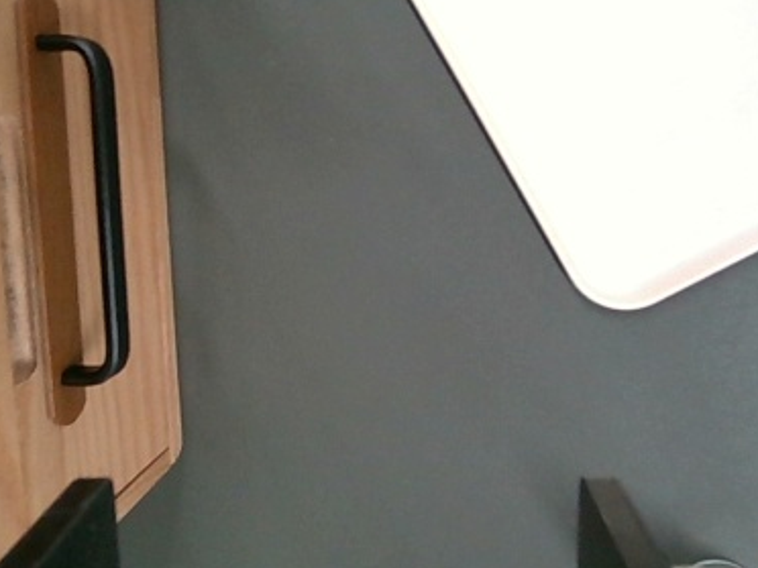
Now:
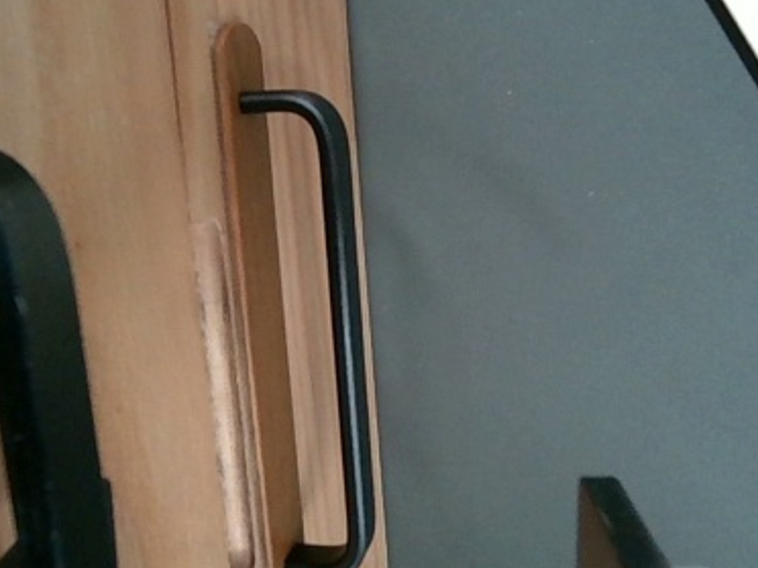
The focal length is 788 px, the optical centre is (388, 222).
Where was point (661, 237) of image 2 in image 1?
[378, 172]
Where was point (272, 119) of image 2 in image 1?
[65, 59]
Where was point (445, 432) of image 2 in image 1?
[226, 327]
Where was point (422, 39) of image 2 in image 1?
[209, 22]
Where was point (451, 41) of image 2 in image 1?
[230, 24]
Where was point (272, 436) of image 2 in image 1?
[54, 278]
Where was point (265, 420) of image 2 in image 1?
[50, 265]
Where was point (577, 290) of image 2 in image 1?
[321, 212]
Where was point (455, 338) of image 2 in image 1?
[233, 251]
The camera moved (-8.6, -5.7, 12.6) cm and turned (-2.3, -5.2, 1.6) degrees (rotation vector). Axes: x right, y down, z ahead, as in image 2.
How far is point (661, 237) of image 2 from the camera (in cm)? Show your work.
Match in image 1: (378, 172)
Lens distortion: small
With the camera's turn undone = (378, 172) rotated by (2.3, 5.2, -1.6) degrees = (448, 139)
Parallax in x = 448 - 661 = -213 px
Pixels from centre = 448 - 388 = 60 px
Depth = (focal length × move right - pixels from centre × move ahead) / parallax = (788 × (-8.6) - 60 × 12.6) / (-213) = (-6776.8 - 756) / (-213) = -7532.8 / (-213) = 35.4 cm
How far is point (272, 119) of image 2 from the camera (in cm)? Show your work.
Match in image 1: (65, 59)
Lens distortion: small
With the camera's turn undone = (65, 59) rotated by (2.3, 5.2, -1.6) degrees = (139, 39)
Parallax in x = 139 - 272 = -133 px
Pixels from centre = 139 - 388 = -249 px
Depth = (focal length × move right - pixels from centre × move ahead) / parallax = (788 × (-8.6) - (-249) × 12.6) / (-133) = (-6776.8 - (-3137.4)) / (-133) = -3639.4 / (-133) = 27.4 cm
